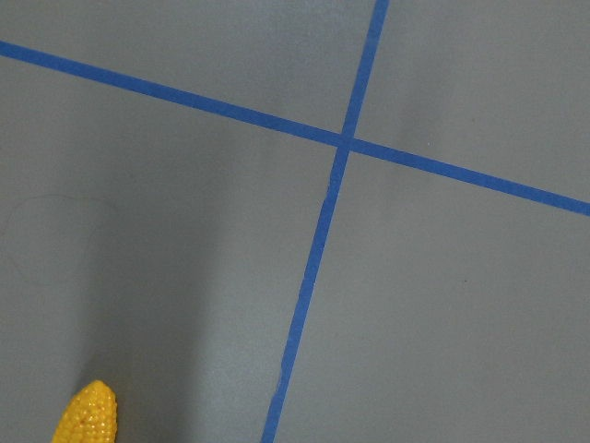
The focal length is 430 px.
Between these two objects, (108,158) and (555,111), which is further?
(555,111)

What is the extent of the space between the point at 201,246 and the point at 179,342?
0.076 m

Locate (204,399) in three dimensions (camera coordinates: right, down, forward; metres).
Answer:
(-0.071, 0.139, 0.331)

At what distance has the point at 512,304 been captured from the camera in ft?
1.132

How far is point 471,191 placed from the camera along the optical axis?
337mm

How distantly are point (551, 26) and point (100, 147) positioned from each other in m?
0.360

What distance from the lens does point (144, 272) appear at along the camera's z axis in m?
0.322

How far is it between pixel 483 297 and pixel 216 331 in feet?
0.705

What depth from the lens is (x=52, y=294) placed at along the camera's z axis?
1.045 ft

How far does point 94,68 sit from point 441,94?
0.261 metres

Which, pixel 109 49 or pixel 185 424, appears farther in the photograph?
pixel 185 424

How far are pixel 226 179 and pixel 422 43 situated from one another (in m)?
0.183

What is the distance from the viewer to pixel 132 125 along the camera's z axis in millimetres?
315

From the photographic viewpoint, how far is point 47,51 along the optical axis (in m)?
0.308

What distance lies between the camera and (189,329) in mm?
327

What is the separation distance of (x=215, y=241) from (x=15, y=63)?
0.634 ft

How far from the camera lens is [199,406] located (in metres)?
0.331

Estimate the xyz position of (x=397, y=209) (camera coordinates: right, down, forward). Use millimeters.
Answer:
(80, -8, 333)

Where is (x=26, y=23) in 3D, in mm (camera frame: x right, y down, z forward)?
(-194, -142, 305)

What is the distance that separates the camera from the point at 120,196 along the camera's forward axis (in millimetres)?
318
